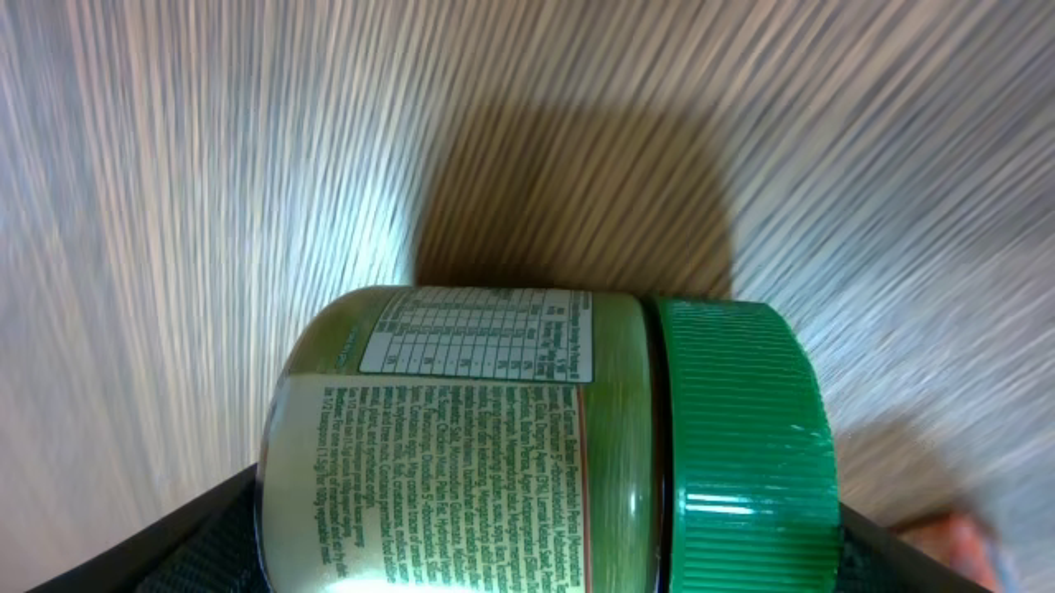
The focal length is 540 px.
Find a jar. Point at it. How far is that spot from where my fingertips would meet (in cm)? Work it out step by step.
Where the fingertips would meet: at (521, 491), depth ~ 9.5 cm
Jar: at (533, 438), depth ~ 7.6 cm
Forward = object depth - fingertip depth = 7.6 - 9.5 = -1.9 cm
Right of the fingertips ~ 0.2 cm
Down from the fingertips ~ -1.5 cm
Total distance = sqrt(forward**2 + right**2 + down**2) = sqrt((-1.9)**2 + 0.2**2 + (-1.5)**2) = 2.4 cm
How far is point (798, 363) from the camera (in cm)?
8.5
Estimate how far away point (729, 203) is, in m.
0.107
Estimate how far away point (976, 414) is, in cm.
12.7
